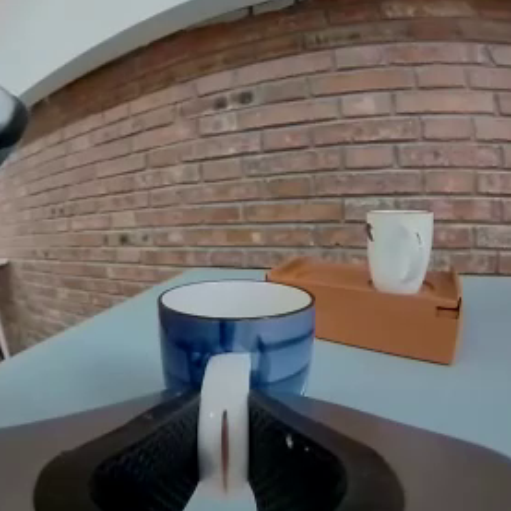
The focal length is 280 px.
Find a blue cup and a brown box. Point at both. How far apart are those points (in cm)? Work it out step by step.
Blue cup: pixel (235, 307), depth ≈ 14.9 cm
Brown box: pixel (410, 327), depth ≈ 26.1 cm
Offset in the image plane ≈ 20.4 cm
Depth offset = 26.1 − 14.9 = 11.2 cm
Straight-line distance = √(offset in the image plane² + depth offset²) = √(20.4² + 11.2²) = 23.3 cm
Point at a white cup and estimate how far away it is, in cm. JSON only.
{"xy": [399, 238], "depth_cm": 26.4}
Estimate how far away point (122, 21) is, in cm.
58.3
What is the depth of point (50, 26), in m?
0.696
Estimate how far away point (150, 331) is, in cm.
40.5
